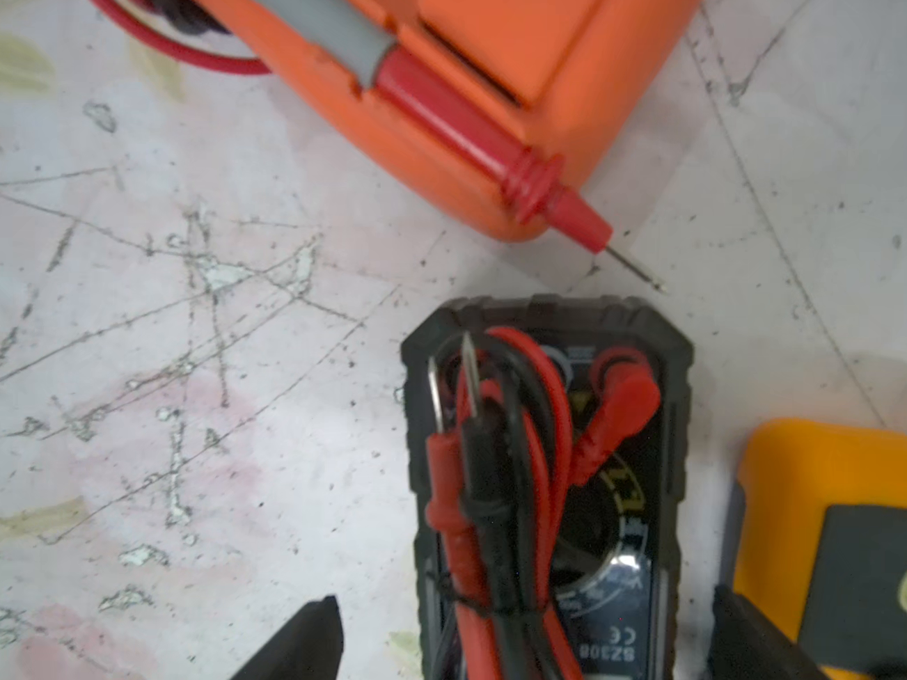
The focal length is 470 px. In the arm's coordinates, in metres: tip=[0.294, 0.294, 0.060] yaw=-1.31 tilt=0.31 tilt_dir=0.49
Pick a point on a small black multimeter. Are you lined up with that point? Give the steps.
Small black multimeter: at (544, 527)
Going straight down, the gripper lands at: (521, 624)
Gap right in the picture ≈ 0.004 m
Gap up in the picture ≈ 0.023 m
Picture right, in the arm's axes = (cos(yaw), sin(yaw)) = (cos(-1.31), sin(-1.31)) = (0.258, -0.966)
Picture up, in the arm's axes = (-sin(yaw), cos(yaw)) = (0.966, 0.258)
Move = gap right × picture right + gap up × picture up = 0.004 × (0.258, -0.966) + 0.023 × (0.966, 0.258) = (0.023, 0.002) m
New position = tip + move = (0.294, 0.294) + (0.023, 0.002) = (0.317, 0.296) m
Length of the move = √(0.023² + 0.002²) = 0.023 m
Lined up (within 0.02 m)? 0.023 ≥ 0.02, so no
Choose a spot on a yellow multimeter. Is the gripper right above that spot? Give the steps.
Yellow multimeter: at (904, 527)
Going straight down, the gripper lands at: (521, 624)
Gap right in the picture ≈ 0.079 m
Gap up in the picture ≈ 0.017 m
Picture right, in the arm's axes = (cos(yaw), sin(yaw)) = (cos(-1.31), sin(-1.31)) = (0.258, -0.966)
Picture up, in the arm's axes = (-sin(yaw), cos(yaw)) = (0.966, 0.258)
Move = gap right × picture right + gap up × picture up = 0.079 × (0.258, -0.966) + 0.017 × (0.966, 0.258) = (0.037, -0.072) m
New position = tip + move = (0.294, 0.294) + (0.037, -0.072) = (0.331, 0.222) m
Length of the move = √(0.037² + (-0.072)²) = 0.081 m
Lined up (within 0.02 m)? 0.081 ≥ 0.02, so no
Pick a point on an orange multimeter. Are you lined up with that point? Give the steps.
Orange multimeter: at (507, 57)
Going straight down, the gripper lands at: (521, 624)
Gap right in the picture ≈ -0.003 m
Gap up in the picture ≈ 0.100 m
Picture right, in the arm's axes = (cos(yaw), sin(yaw)) = (cos(-1.31), sin(-1.31)) = (0.258, -0.966)
Picture up, in the arm's axes = (-sin(yaw), cos(yaw)) = (0.966, 0.258)
Move = gap right × picture right + gap up × picture up = -0.003 × (0.258, -0.966) + 0.100 × (0.966, 0.258) = (0.096, 0.029) m
New position = tip + move = (0.294, 0.294) + (0.096, 0.029) = (0.390, 0.323) m
Length of the move = √(0.096² + 0.029²) = 0.100 m
Lined up (within 0.02 m)? 0.100 ≥ 0.02, so no
